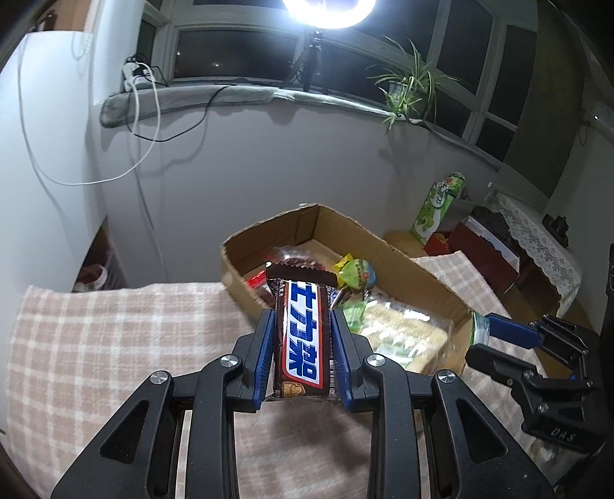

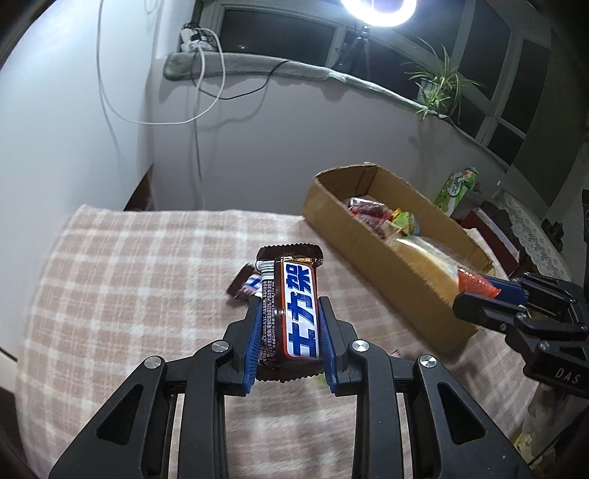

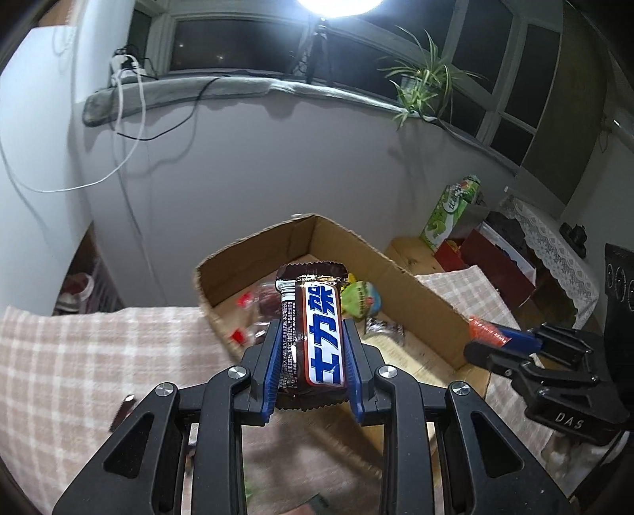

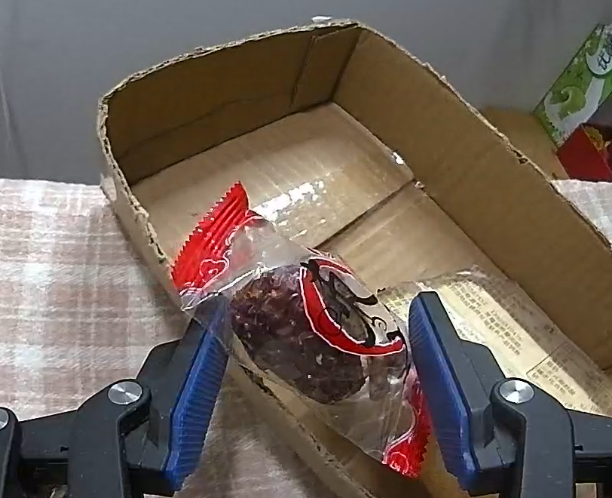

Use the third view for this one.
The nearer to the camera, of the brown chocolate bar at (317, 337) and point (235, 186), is the brown chocolate bar at (317, 337).
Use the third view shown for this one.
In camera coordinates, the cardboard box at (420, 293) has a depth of 23.3 centimeters.
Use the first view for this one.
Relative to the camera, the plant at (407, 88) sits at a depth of 47.2 centimeters.
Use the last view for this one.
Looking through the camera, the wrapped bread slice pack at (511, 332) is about 16.7 centimeters away.
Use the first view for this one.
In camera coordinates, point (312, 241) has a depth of 34.7 centimeters.
